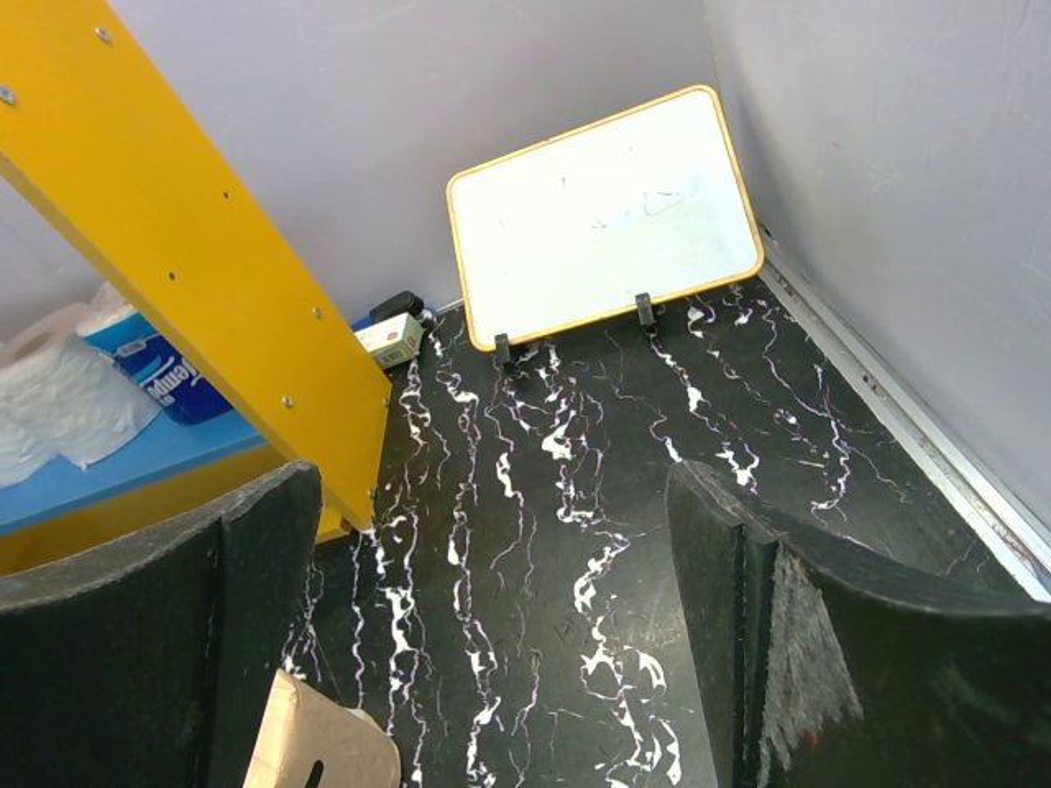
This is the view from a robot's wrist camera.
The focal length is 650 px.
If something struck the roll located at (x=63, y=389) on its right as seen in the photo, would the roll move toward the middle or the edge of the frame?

The edge.

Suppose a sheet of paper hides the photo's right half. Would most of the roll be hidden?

No.

